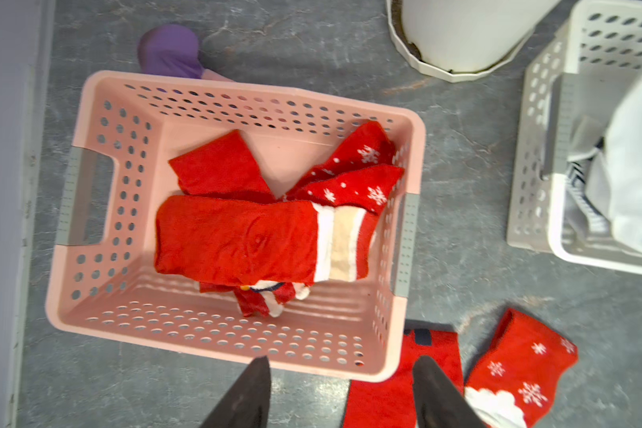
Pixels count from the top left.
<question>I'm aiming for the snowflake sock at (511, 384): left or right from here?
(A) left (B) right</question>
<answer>B</answer>
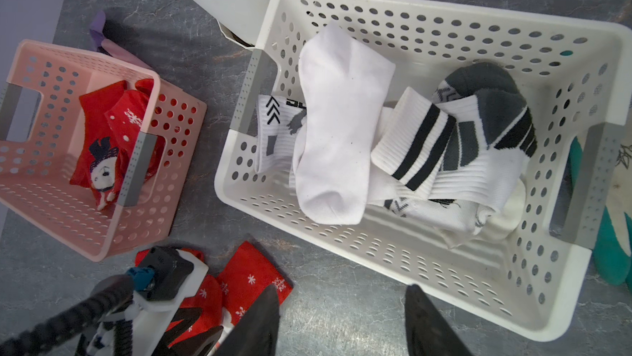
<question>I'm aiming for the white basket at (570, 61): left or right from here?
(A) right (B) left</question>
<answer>A</answer>
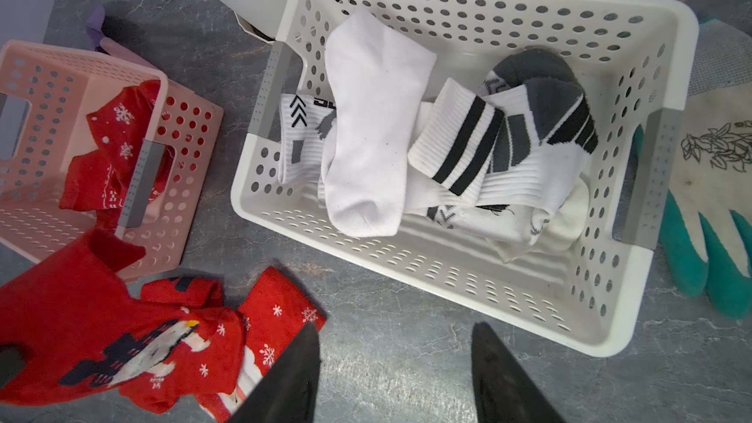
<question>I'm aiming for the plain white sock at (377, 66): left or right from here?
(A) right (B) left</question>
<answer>B</answer>
